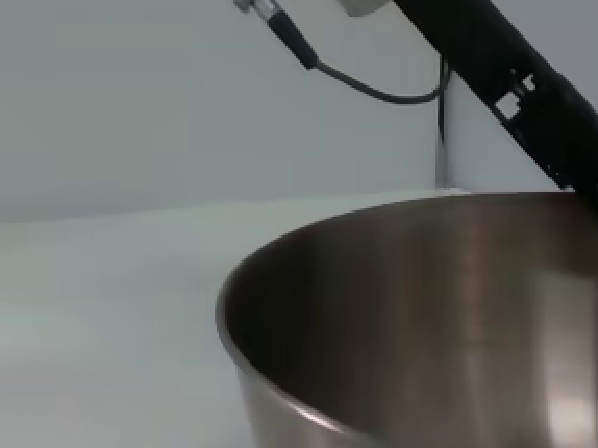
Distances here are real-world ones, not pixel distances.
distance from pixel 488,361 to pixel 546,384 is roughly 2.1 centimeters
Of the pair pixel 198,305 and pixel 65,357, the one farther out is pixel 198,305.
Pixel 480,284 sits 45.2 centimeters from the camera.
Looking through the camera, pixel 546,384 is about 44.9 centimeters away.
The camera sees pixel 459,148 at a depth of 99.3 centimeters.
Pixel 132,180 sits 89.3 centimeters from the camera.
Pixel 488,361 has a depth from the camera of 44.9 centimeters.
